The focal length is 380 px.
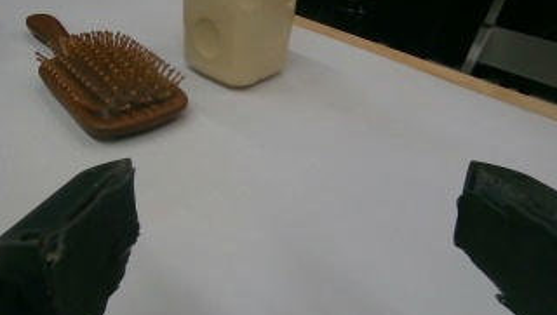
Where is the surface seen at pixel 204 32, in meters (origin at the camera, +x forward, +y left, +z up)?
(0.325, 0.064, 0.109)

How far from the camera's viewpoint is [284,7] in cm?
32.5

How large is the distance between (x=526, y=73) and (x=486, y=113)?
4.670 ft

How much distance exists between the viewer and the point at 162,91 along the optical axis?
280 mm

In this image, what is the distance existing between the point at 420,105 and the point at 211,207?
241mm

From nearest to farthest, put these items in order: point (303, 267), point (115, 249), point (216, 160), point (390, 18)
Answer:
point (115, 249), point (303, 267), point (216, 160), point (390, 18)

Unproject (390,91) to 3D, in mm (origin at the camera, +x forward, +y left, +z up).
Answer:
(388, -113, 67)

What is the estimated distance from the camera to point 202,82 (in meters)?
0.349

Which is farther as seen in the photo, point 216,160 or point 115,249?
point 216,160

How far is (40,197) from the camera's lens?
0.693 ft

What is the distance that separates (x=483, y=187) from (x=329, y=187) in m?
0.177

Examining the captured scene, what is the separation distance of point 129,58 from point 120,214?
25.2cm

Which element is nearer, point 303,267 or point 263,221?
point 303,267

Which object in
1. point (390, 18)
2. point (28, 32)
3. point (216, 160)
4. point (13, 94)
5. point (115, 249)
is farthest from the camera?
point (390, 18)

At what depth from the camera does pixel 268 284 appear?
0.625 feet

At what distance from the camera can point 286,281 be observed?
0.193 metres

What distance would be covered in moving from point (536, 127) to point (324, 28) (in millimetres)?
315

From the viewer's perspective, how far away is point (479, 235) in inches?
3.21

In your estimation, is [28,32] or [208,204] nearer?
[208,204]

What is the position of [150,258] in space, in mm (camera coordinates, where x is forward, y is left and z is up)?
(192, 66, -52)

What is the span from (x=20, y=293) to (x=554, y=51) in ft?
5.903

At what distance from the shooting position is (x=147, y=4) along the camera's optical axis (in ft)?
1.655

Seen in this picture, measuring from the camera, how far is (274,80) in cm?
37.3
